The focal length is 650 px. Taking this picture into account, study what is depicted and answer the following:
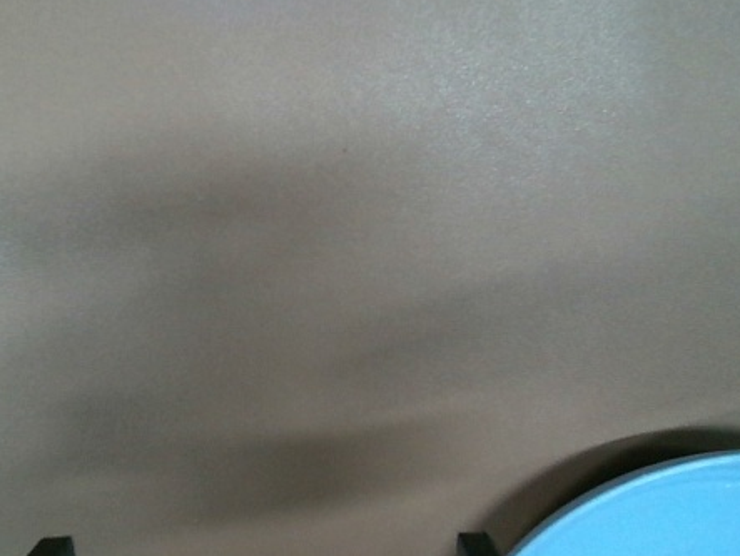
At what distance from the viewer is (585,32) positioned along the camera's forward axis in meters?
0.20

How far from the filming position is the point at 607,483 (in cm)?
21.8

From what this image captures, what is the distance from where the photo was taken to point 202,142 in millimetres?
205

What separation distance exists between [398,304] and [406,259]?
1.5 cm

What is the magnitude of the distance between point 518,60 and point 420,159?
1.63 inches

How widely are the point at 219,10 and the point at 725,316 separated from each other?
19.0 centimetres

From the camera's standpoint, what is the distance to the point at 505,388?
0.22m

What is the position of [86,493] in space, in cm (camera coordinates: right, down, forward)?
(-10.5, 8.0, 22.6)

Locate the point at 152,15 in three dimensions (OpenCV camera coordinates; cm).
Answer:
(-6.7, -8.1, 19.7)

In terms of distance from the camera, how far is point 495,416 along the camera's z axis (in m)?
0.23

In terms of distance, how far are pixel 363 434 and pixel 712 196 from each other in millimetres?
137

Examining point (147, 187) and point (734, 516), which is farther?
point (734, 516)

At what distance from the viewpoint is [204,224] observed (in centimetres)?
21.0

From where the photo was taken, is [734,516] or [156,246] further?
[734,516]

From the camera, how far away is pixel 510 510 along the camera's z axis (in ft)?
0.76

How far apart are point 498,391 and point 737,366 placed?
0.08 m

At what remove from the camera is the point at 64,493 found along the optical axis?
22.6cm

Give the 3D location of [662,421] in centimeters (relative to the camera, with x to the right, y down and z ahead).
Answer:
(10.0, 4.9, 22.8)

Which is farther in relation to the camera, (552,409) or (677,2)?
(552,409)

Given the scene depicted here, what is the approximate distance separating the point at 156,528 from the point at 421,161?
163 millimetres

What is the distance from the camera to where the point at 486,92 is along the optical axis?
0.676ft
